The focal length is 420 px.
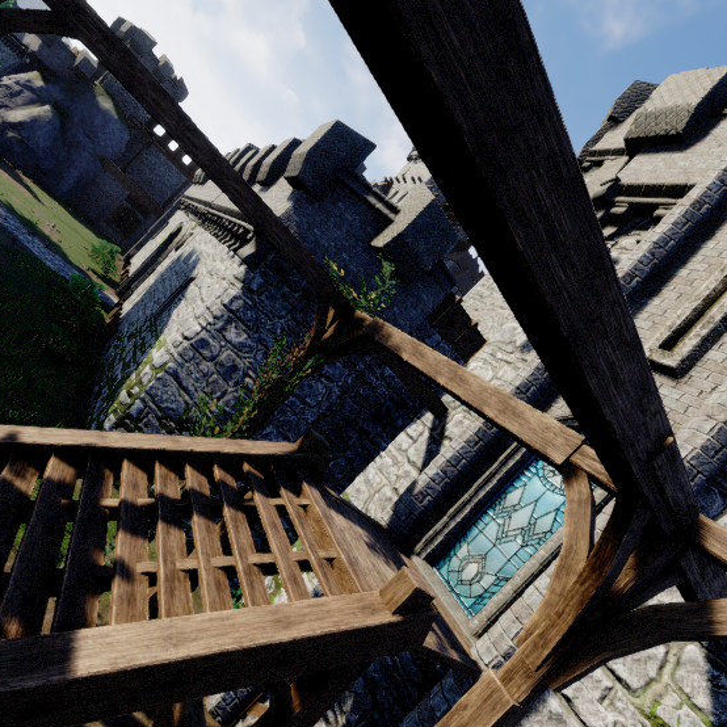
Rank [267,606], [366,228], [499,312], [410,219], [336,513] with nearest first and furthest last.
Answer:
[267,606]
[336,513]
[410,219]
[366,228]
[499,312]

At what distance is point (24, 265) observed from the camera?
19.3 m

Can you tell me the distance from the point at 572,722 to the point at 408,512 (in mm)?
3726

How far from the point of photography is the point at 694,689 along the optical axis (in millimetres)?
4908

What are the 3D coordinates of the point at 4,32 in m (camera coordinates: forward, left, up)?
(4.68, 4.03, 3.71)

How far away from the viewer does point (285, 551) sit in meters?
4.73

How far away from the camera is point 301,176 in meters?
11.3

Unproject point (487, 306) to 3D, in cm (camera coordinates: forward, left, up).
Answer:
(1640, -474, 217)

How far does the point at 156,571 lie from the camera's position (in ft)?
13.0

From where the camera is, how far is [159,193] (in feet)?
165

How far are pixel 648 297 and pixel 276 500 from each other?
7950 mm

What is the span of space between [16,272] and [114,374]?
863 cm

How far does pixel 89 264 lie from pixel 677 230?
32.9 metres

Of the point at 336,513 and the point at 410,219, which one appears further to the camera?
the point at 410,219

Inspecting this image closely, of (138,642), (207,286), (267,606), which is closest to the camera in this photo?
(138,642)

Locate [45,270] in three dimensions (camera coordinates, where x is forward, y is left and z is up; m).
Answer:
(21.14, 16.35, 4.73)

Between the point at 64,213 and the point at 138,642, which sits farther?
the point at 64,213

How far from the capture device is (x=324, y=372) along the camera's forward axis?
12183mm

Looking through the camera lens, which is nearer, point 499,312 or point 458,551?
point 458,551

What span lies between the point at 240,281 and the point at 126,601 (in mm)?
9851

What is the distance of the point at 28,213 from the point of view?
27.5 meters

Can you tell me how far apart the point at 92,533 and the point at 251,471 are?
2155 mm

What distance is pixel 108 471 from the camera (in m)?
5.13
